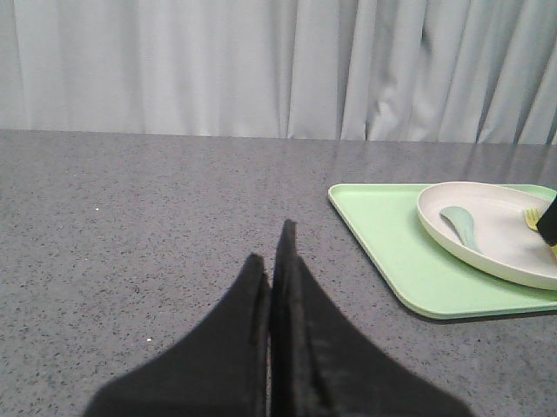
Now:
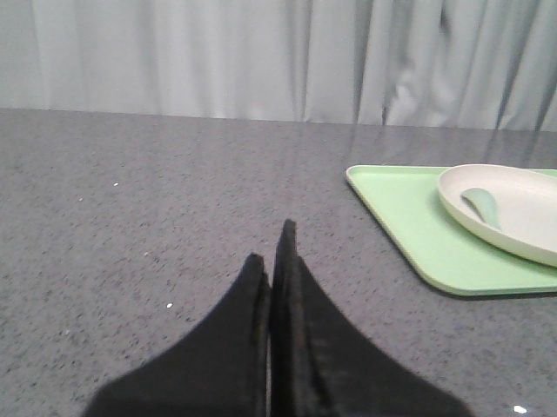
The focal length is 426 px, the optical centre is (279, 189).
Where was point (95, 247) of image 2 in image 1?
[75, 277]
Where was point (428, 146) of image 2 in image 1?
[410, 161]
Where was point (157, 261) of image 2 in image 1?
[137, 291]
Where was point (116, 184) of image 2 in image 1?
[97, 209]
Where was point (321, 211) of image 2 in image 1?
[303, 233]
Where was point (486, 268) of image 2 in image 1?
[463, 289]
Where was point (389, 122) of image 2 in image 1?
[371, 138]
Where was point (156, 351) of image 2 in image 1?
hidden
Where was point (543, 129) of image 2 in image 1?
[521, 142]
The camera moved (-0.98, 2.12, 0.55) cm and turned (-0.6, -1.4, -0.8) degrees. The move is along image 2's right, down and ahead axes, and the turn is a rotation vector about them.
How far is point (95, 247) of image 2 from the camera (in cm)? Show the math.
Same point in image 1: (75, 277)
Lens distortion: small
With the camera's turn undone = (75, 277) rotated by (0.6, 1.4, 0.8) degrees = (87, 269)
Parallax in y = 269 - 247 = 22 px
Pixels from centre = 269 - 189 = 80 px
Depth = (focal length * move down - pixels from centre * move ahead) / parallax = (426 * 2.12 - 80 * 0.55) / 22 = (903.12 - 44) / 22 = 859.12 / 22 = 39.1 cm
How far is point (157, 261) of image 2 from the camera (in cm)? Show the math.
Same point in image 1: (137, 291)
Lens distortion: small
With the camera's turn undone = (137, 291) rotated by (0.6, 1.4, 0.8) degrees = (147, 284)
Parallax in y = 284 - 261 = 23 px
Pixels from centre = 284 - 189 = 95 px
Depth = (focal length * move down - pixels from centre * move ahead) / parallax = (426 * 2.12 - 95 * 0.55) / 23 = (903.12 - 52.25) / 23 = 850.87 / 23 = 37.0 cm
